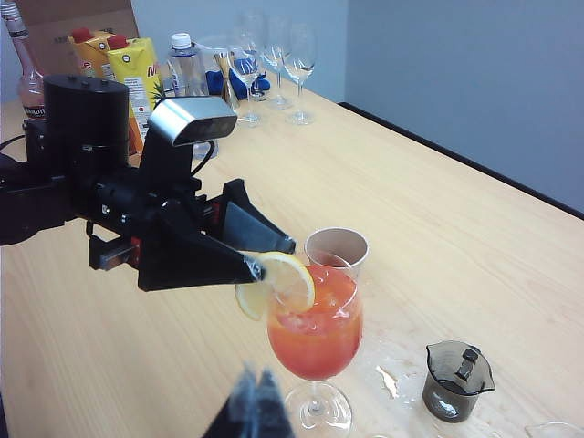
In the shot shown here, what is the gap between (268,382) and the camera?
18.09 inches

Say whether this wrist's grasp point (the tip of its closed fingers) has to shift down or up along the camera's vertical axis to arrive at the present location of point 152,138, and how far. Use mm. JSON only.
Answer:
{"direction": "up", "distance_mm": 93}

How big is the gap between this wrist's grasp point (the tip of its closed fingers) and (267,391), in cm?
38.7

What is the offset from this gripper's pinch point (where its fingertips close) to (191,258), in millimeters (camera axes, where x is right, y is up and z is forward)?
(-65, 9, 193)

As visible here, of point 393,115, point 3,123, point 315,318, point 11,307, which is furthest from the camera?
point 393,115

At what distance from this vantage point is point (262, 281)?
0.296 meters

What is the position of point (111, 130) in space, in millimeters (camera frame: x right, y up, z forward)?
(-145, 69, 326)

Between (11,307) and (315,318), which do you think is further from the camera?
(11,307)

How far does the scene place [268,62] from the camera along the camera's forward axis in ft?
3.340

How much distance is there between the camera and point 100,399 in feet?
1.479

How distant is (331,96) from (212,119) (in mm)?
2609

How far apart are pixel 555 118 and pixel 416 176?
4.370ft

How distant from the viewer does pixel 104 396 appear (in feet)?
1.485

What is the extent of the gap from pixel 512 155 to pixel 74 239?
1.937m

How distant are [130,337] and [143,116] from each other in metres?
0.419

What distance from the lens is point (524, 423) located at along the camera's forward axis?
1.365 ft

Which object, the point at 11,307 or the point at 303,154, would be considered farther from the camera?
the point at 303,154

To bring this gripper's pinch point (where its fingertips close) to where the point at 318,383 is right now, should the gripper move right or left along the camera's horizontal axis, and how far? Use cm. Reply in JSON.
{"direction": "right", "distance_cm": 3.3}

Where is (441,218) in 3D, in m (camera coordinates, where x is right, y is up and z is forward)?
(0.235, -0.001, 0.680)

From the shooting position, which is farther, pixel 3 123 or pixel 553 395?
pixel 3 123

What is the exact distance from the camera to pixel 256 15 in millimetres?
973

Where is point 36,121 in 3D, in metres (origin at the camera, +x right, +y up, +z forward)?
(-0.199, 0.073, 0.318)

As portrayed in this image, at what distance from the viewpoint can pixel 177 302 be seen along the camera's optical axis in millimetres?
554

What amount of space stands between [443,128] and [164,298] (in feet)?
6.719

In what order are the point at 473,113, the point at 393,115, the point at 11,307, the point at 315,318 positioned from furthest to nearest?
the point at 393,115 > the point at 473,113 > the point at 11,307 > the point at 315,318

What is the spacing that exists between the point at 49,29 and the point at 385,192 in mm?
825

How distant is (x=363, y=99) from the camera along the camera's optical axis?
270.9 centimetres
